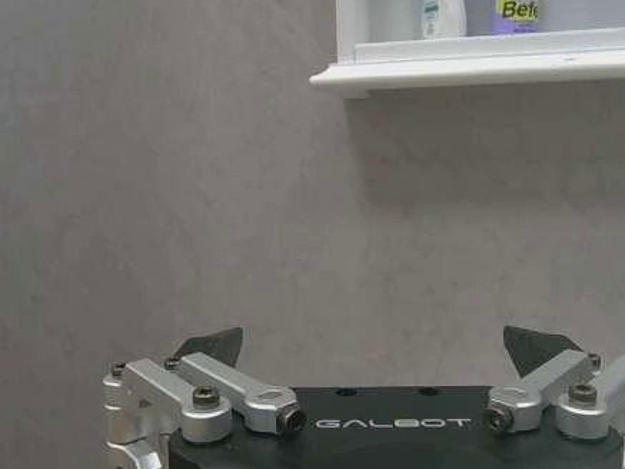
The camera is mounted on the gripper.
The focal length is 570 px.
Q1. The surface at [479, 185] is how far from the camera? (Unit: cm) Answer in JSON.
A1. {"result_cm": 59.0}

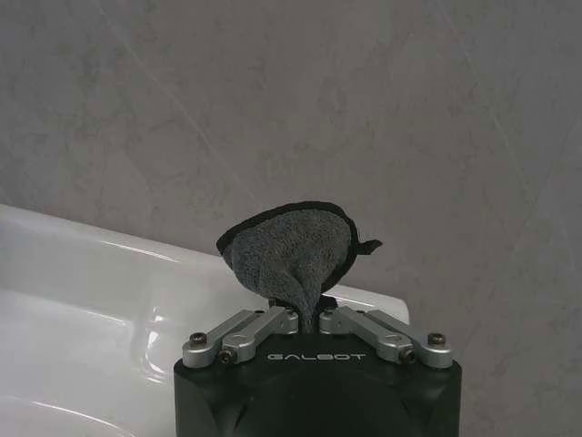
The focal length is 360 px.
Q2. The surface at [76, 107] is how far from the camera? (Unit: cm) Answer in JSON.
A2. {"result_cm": 27.1}

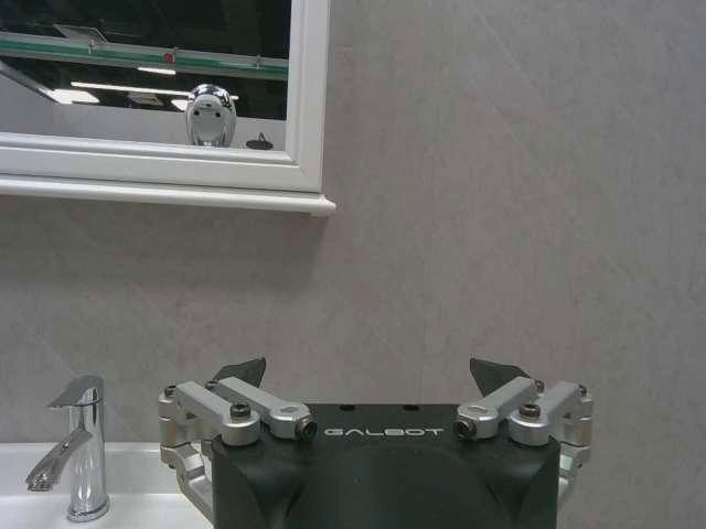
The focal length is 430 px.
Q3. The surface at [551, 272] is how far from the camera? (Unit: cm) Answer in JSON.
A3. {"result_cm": 69.9}

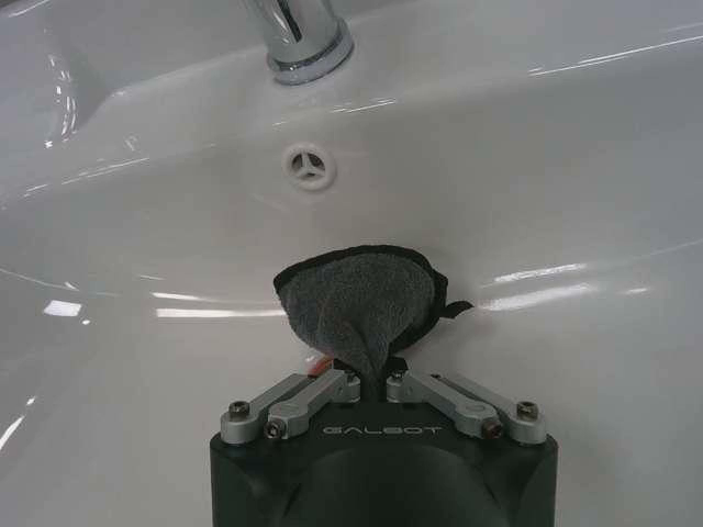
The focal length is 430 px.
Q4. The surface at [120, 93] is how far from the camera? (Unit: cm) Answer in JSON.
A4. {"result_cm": 29.8}

